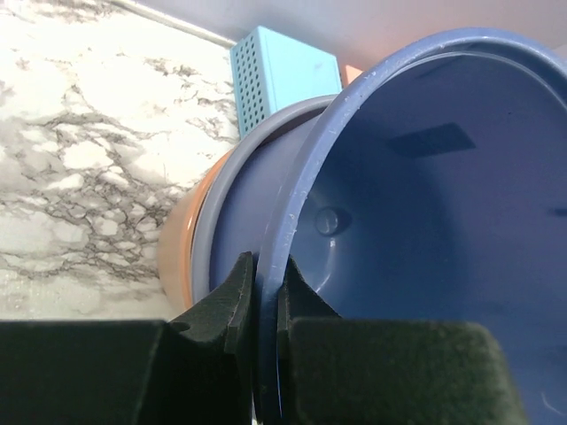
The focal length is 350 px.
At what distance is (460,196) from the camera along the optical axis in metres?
0.266

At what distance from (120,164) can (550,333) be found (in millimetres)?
498

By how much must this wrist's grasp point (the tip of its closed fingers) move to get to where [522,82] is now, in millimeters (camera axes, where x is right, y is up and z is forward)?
(129, 88, 29)

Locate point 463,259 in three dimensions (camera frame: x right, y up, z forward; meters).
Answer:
(0.141, -0.034, 0.274)

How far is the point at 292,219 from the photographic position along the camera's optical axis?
0.367 ft

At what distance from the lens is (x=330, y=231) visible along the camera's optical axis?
0.991 feet

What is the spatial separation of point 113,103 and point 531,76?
1.620ft

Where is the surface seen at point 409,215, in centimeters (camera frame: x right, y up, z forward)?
(10.2, 0.1, 28.8)

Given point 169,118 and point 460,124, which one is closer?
point 460,124

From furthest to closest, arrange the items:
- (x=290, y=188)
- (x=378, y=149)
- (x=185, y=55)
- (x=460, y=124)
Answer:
(x=185, y=55) > (x=378, y=149) > (x=460, y=124) > (x=290, y=188)

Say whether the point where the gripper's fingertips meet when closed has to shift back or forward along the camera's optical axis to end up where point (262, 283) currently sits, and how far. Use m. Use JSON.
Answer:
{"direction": "back", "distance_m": 0.043}

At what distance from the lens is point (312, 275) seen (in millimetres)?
292

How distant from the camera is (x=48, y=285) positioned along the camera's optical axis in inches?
15.56

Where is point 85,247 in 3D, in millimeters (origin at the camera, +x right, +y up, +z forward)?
(-249, -38, 427)

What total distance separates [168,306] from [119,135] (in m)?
0.249

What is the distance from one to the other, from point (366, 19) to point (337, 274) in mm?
546

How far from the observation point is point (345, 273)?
0.301 m

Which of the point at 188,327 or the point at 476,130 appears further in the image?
the point at 476,130

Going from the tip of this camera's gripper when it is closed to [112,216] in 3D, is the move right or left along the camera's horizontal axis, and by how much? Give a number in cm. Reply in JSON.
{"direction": "left", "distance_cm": 22.2}

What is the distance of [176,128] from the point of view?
1.773ft

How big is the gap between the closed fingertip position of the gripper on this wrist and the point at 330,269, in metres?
0.161

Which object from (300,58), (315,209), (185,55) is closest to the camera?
(315,209)

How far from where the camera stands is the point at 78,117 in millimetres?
456

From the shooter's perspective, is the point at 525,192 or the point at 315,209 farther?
the point at 315,209

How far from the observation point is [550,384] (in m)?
0.218

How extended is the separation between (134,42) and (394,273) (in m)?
0.511

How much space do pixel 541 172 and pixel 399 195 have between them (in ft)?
0.315
